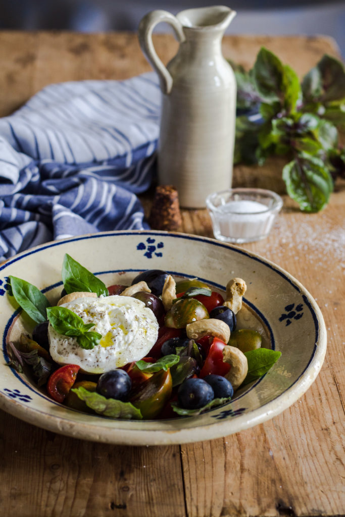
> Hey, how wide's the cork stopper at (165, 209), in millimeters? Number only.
29
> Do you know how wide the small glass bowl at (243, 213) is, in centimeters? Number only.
7.3
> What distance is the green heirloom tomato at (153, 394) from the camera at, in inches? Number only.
24.1
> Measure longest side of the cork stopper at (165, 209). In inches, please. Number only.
1.8
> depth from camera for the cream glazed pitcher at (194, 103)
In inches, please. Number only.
35.0
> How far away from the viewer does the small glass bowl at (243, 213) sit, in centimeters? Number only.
85.6
